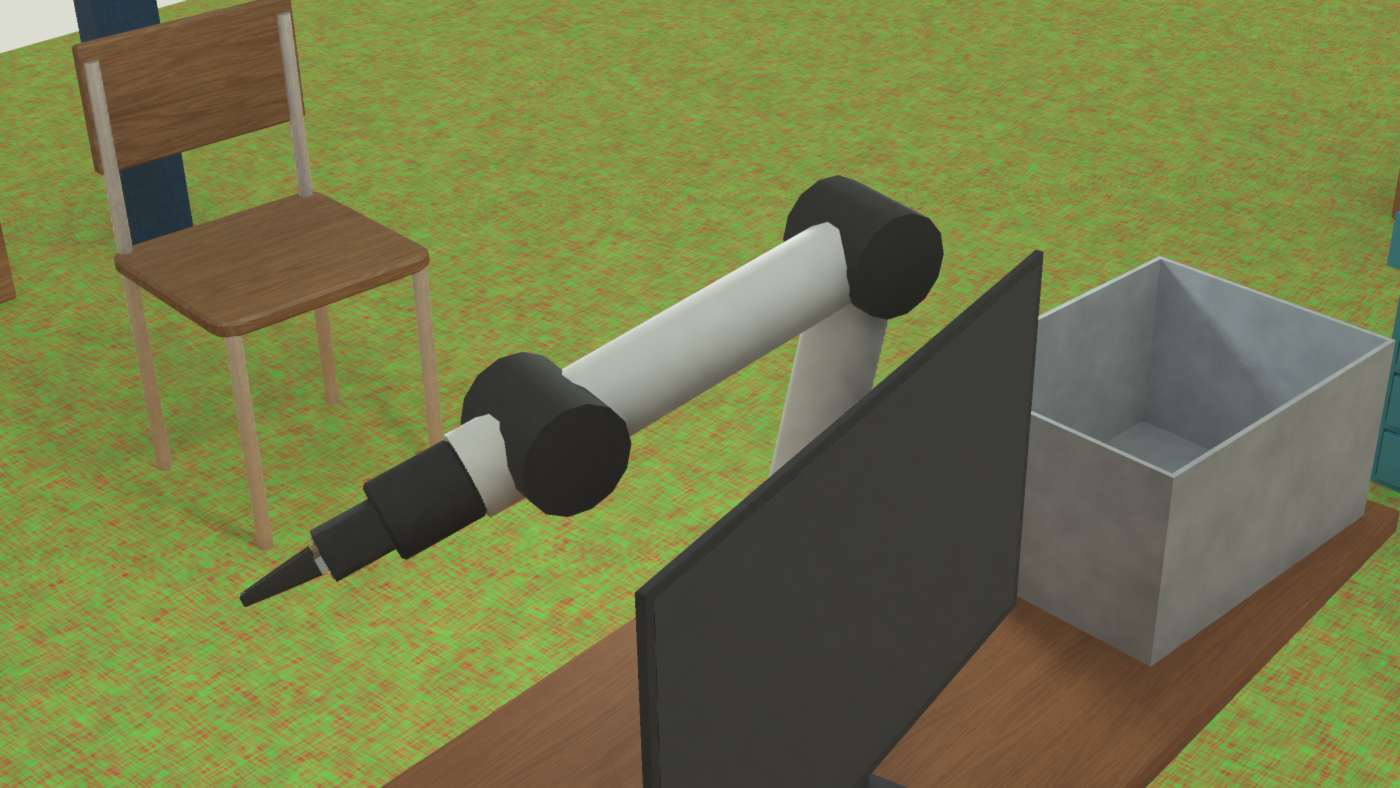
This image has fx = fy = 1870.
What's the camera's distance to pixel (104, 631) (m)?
roughly 3.16m
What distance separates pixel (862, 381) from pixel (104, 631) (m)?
roughly 1.94m
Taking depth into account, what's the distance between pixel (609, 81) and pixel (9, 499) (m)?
roughly 2.50m
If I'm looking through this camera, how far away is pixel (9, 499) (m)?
roughly 3.53m
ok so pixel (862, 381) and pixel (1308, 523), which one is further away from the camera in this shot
pixel (1308, 523)
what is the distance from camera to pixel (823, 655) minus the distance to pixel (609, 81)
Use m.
roughly -4.09m
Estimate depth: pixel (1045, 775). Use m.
roughly 1.72m
